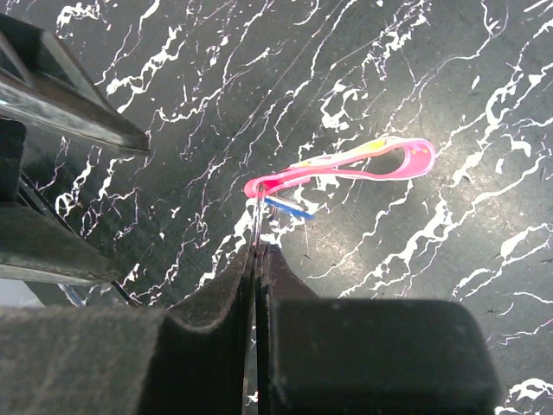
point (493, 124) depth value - 26.8 centimeters
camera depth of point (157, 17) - 35.6 centimeters
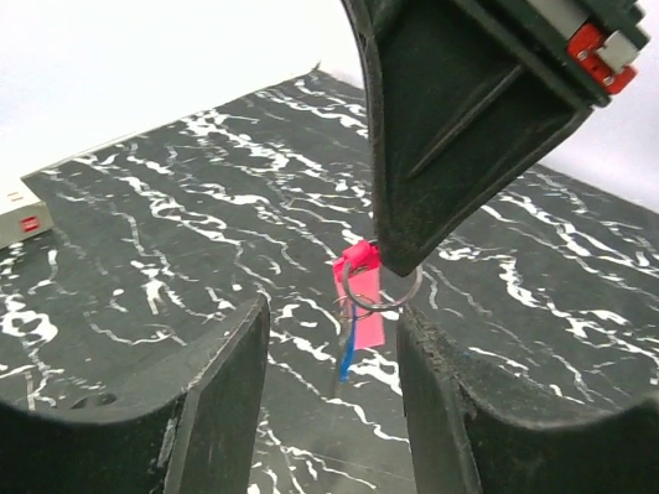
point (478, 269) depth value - 43.9 centimeters
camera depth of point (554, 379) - 35.3 centimeters
